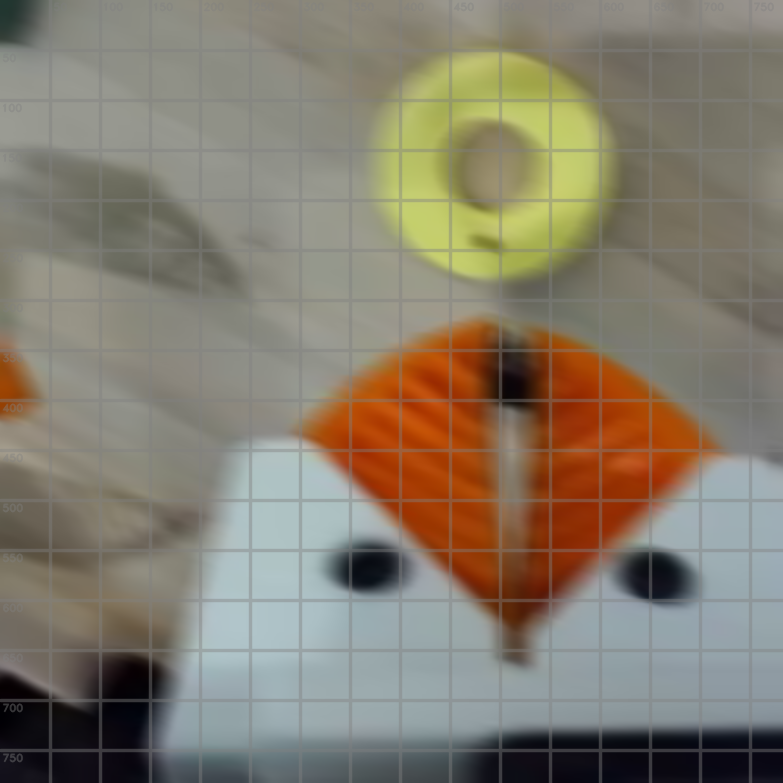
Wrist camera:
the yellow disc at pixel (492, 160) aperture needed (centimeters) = 8.8
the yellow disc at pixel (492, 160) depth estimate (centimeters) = 39.3
